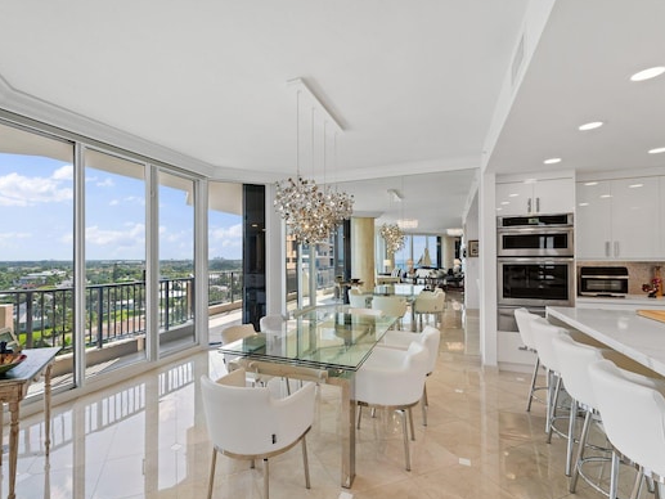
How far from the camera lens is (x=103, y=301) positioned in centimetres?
408

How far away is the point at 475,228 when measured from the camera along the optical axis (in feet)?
28.9

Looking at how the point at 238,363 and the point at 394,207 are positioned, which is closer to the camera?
the point at 238,363

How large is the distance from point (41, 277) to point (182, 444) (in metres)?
2.29

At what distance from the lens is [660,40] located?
1.69 meters

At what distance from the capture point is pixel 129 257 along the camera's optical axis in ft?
13.1

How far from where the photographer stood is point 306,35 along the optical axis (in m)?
2.07

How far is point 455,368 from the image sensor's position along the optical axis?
441 centimetres

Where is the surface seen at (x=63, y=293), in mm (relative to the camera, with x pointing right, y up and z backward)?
(-2897, -476, -3348)

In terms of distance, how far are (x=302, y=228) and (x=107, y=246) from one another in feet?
7.90

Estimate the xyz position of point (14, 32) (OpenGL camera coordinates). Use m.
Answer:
(-1.97, 1.34, -1.93)

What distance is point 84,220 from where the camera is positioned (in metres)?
3.40

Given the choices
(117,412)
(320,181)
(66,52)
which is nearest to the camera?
(66,52)

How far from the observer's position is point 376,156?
470cm

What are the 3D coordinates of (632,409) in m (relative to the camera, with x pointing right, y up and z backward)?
(1.13, -0.61, -1.37)

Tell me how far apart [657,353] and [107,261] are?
4722 millimetres

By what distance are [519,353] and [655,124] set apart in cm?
275

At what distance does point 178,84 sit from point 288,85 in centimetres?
90

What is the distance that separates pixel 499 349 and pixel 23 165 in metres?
5.71

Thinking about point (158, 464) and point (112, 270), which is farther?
point (112, 270)

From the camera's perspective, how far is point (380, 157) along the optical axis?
4769mm

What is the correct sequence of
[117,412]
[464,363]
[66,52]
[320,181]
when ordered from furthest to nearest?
[320,181] > [464,363] > [117,412] > [66,52]
